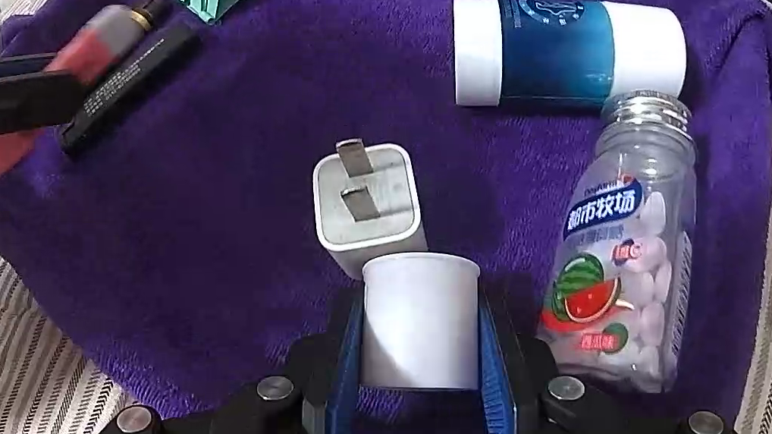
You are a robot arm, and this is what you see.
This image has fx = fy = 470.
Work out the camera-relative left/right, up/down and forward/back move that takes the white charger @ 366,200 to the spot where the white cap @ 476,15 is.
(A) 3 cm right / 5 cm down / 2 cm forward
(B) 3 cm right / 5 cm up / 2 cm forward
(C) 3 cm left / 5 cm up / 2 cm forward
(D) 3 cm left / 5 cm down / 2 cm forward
B
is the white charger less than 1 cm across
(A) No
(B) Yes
A
